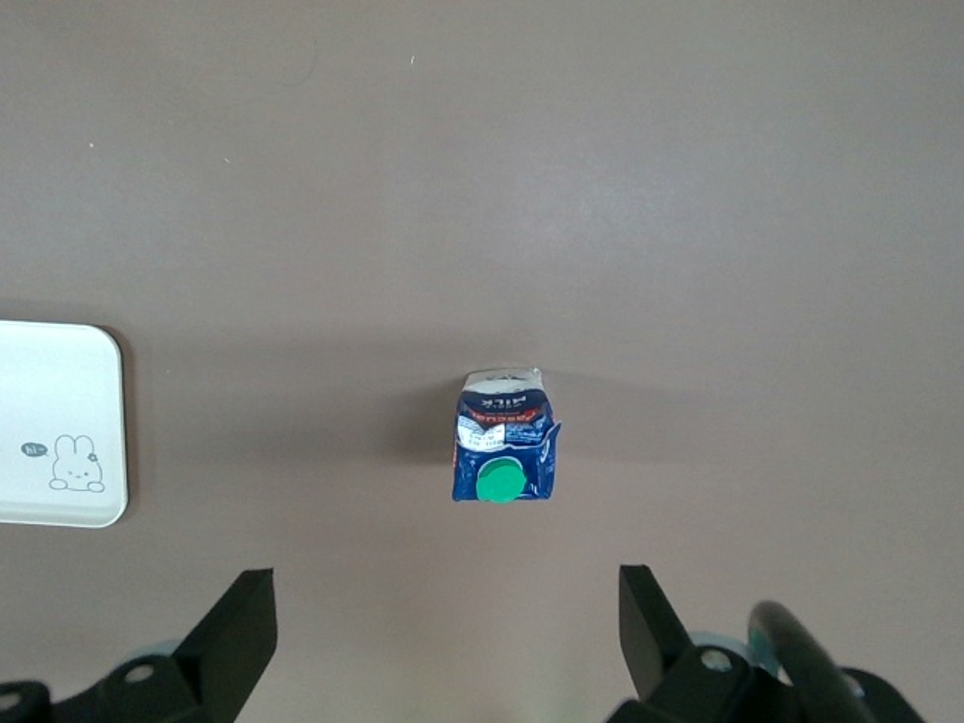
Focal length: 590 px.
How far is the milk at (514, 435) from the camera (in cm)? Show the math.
Physical span ≈ 7.7 cm
Edge pixels: (454, 433), (558, 438)
Apparent span = √((558 − 454)² + (438 − 433)²) = 104 px
Distance = focal length × physical span / apparent span = 590 × 7.7 / 104 = 43.7 cm
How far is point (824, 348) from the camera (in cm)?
57.5
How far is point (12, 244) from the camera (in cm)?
58.3
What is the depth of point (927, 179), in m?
0.545
